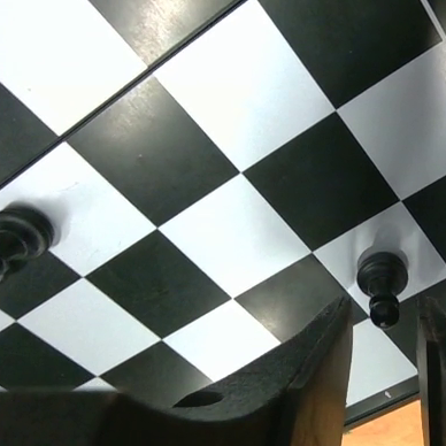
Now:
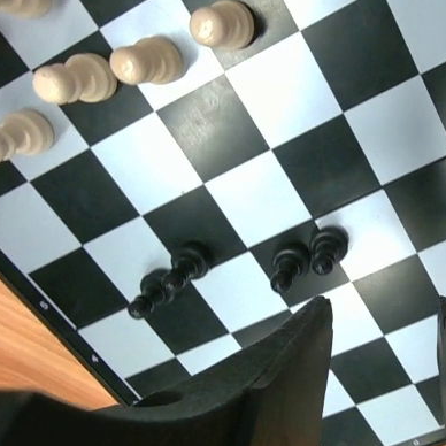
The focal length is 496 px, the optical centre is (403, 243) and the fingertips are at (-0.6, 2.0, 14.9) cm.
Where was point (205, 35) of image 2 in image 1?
out of view
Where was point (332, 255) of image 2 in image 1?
[14, 248]
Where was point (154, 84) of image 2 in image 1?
out of view
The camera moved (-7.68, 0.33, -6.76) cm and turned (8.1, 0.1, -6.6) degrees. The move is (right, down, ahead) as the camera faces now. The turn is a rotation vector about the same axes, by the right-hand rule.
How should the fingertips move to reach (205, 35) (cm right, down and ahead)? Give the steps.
In image 1: out of view, so can't triangulate
Estimated depth: about 14.7 cm
Right of the camera = (x - centre x) * depth / focal length = (205 - 403) * 14.7 / 496 = -5.9 cm
Down from the camera = (y - centre y) * depth / focal length = (35 - 243) * 14.7 / 496 = -6.2 cm
Offset = (right, down, depth) - fingertips = (-5.9, -6.2, 14.7) - (-0.6, 2.0, 14.9) = (-5.3, -8.2, -0.2) cm
Between the fingers? no
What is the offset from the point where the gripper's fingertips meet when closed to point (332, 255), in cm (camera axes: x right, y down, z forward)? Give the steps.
In image 1: (14, 248)
Lens distortion: small
Without the rotation = (14, 248) rotated by (-8.1, -0.1, 6.6) degrees = (9, 273)
Shift in x = 9 - 332 = -323 px
Pixels from centre = 9 - 403 = -394 px
Depth = (focal length * move right - pixels from centre * move ahead) / shift = (496 * (-7.68) - (-394) * (-6.76)) / (-323) = (-3809.28 - 2663.44) / (-323) = -6472.72 / (-323) = 20.0 cm
Right of the camera = (x - centre x) * depth / focal length = (332 - 403) * 20.0 / 496 = -2.9 cm
Down from the camera = (y - centre y) * depth / focal length = (255 - 243) * 20.0 / 496 = 0.5 cm
Offset = (right, down, depth) - fingertips = (-2.9, 0.5, 20.0) - (-0.6, 2.0, 14.9) = (-2.3, -1.5, 5.1) cm
Between the fingers? no
